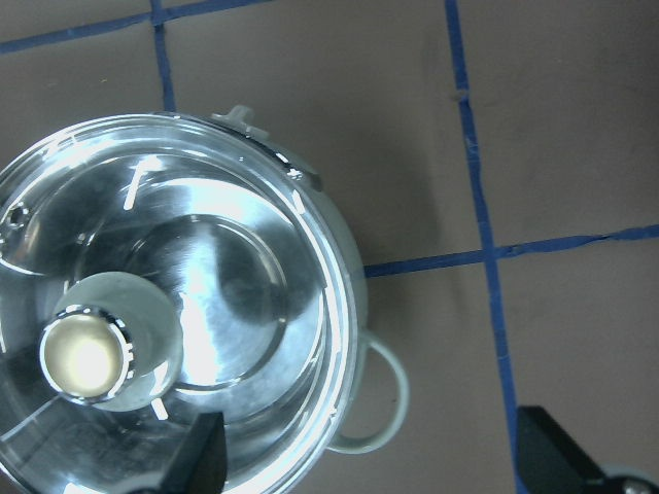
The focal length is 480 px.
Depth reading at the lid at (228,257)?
Somewhere near 0.354 m.
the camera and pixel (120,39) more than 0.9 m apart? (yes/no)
No
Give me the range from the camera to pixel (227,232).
Roughly 0.350 m.
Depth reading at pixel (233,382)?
Around 0.355 m.
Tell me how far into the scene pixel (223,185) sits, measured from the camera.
The depth is 0.321 m.
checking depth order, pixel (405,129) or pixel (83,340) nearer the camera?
Going with pixel (83,340).
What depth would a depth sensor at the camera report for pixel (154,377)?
About 0.233 m from the camera.
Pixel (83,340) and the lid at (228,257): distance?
Roughly 0.147 m in a straight line.
